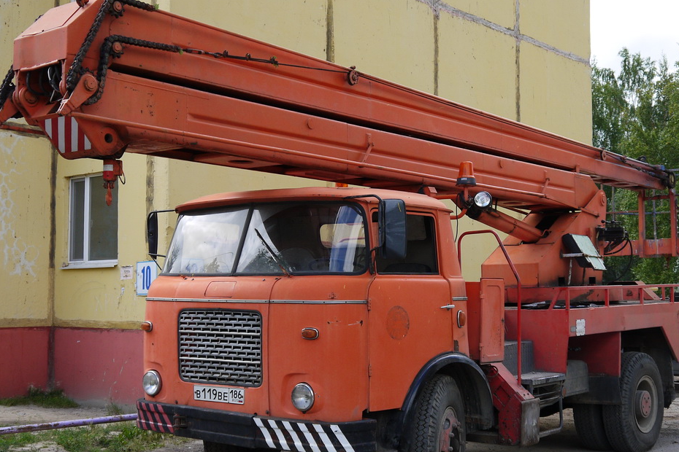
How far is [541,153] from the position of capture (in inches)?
363

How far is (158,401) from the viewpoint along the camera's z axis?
6384mm

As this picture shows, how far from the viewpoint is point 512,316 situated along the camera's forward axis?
25.9 feet

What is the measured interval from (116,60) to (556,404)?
17.1 feet

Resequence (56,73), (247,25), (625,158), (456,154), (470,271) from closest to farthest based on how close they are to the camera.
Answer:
(56,73), (456,154), (625,158), (247,25), (470,271)

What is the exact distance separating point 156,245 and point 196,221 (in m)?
0.66

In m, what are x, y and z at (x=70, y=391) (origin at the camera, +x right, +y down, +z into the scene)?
(-4.04, 2.49, 12.50)

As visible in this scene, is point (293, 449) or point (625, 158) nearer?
point (293, 449)

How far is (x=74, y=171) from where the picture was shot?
12920 mm

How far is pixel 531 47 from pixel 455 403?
542 inches

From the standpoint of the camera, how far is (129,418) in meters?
8.27

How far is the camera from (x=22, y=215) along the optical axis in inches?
508

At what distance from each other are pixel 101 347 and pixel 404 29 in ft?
25.6

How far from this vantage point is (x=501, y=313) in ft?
23.6

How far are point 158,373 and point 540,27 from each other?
49.6 ft

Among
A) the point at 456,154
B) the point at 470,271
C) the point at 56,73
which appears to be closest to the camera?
the point at 56,73

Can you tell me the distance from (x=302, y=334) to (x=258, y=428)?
725mm

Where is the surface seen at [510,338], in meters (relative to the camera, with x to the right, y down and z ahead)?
(1.60, 1.06, 7.75)

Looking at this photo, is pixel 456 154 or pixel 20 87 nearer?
pixel 20 87

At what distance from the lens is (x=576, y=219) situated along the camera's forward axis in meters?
9.57

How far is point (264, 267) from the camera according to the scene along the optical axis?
612cm

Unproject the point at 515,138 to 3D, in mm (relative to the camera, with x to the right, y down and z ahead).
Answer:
(1873, -926, 8831)
